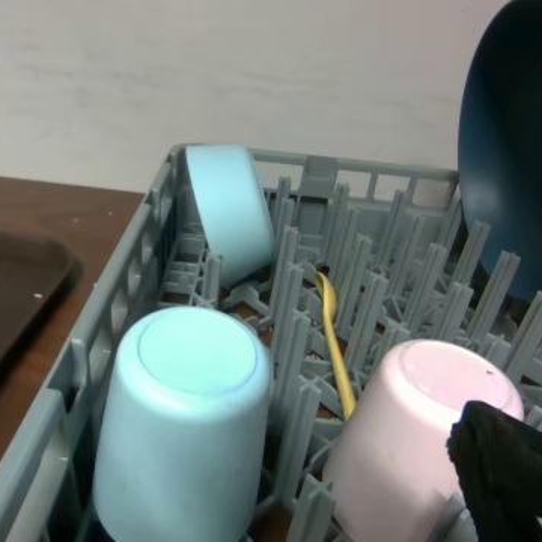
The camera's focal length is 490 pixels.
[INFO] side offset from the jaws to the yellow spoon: 9.7cm to the right.
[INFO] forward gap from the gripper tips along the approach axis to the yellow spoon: 26.6cm.
